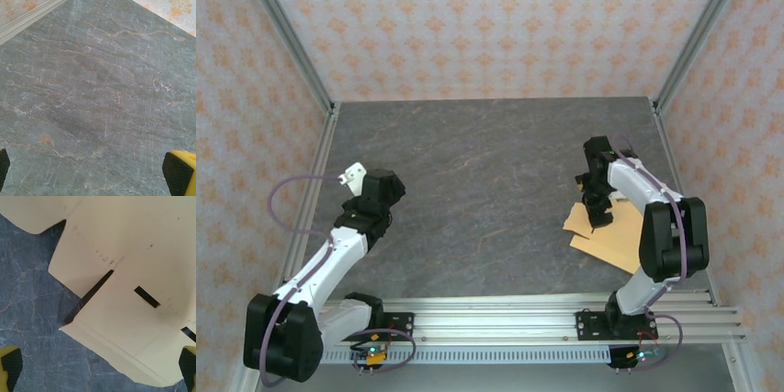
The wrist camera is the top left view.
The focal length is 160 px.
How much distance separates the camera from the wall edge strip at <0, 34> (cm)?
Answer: 28.3 centimetres
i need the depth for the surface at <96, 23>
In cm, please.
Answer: 36.5 centimetres
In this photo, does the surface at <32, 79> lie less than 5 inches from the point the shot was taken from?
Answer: no
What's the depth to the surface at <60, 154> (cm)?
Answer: 21.7 centimetres
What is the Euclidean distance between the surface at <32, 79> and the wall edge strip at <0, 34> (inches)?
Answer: 4.6 inches
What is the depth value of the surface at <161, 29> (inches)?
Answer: 16.5 inches
